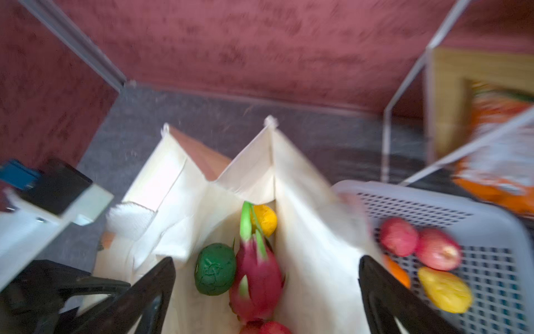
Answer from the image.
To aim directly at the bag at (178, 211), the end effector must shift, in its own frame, down.
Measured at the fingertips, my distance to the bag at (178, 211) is 0.152 m.
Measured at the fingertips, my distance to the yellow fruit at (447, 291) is 0.358 m.
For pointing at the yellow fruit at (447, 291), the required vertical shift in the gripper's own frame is down.
